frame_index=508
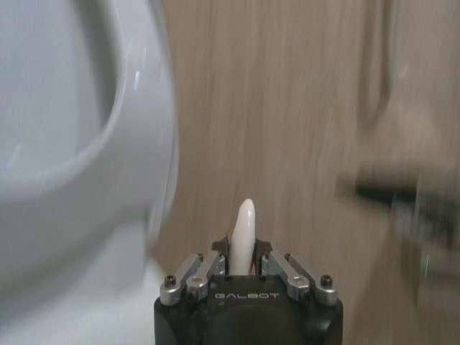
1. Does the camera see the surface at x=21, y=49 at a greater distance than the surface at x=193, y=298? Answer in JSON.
{"answer": true}
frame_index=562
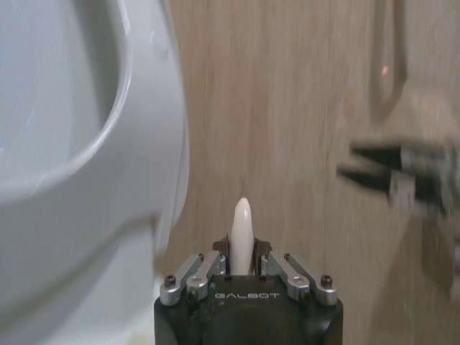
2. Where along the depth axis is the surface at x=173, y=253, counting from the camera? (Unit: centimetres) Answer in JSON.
{"answer_cm": 62.1}
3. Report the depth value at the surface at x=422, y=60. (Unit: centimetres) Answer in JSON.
{"answer_cm": 41.5}
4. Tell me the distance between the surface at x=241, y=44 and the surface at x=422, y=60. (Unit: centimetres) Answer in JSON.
{"answer_cm": 35.9}
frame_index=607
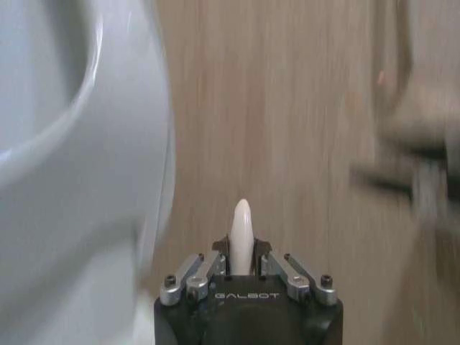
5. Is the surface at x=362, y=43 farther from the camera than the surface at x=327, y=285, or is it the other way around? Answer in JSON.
{"answer": "surface at x=362, y=43"}
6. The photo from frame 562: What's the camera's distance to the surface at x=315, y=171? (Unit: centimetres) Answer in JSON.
{"answer_cm": 48.4}
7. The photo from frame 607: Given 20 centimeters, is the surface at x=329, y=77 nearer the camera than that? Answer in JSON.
{"answer": false}
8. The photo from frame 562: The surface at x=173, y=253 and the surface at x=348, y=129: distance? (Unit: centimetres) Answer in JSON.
{"answer_cm": 48.0}
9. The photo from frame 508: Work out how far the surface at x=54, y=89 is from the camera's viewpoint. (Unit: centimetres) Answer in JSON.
{"answer_cm": 23.5}
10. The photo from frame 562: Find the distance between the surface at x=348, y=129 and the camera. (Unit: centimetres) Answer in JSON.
{"answer_cm": 46.1}
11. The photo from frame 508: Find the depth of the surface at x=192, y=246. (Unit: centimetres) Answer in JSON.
{"answer_cm": 62.2}
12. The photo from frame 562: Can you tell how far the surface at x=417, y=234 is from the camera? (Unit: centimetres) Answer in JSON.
{"answer_cm": 41.5}
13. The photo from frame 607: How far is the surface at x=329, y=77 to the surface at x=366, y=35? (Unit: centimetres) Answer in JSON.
{"answer_cm": 8.2}
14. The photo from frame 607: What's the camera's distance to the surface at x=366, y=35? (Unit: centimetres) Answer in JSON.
{"answer_cm": 42.6}
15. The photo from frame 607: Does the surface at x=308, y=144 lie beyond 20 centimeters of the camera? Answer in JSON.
{"answer": true}
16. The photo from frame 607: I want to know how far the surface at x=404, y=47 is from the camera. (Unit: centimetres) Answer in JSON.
{"answer_cm": 40.3}
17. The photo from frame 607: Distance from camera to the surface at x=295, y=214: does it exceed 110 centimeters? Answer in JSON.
{"answer": false}
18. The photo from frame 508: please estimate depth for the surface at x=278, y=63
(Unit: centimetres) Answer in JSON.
{"answer_cm": 53.5}
